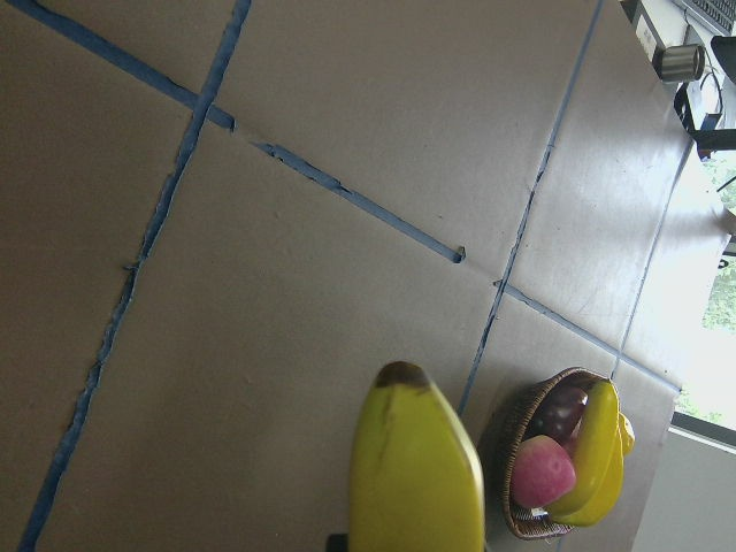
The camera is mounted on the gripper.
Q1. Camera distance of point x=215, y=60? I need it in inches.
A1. About 13.4 in.

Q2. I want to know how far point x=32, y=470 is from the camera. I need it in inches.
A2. About 12.2 in.

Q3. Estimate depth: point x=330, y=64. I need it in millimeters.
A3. About 401 mm.

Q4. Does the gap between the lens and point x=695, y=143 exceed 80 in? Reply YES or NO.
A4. NO.

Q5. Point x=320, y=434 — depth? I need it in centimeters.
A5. About 46.0 cm.

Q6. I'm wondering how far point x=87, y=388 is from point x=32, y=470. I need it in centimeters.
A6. About 5.4 cm.

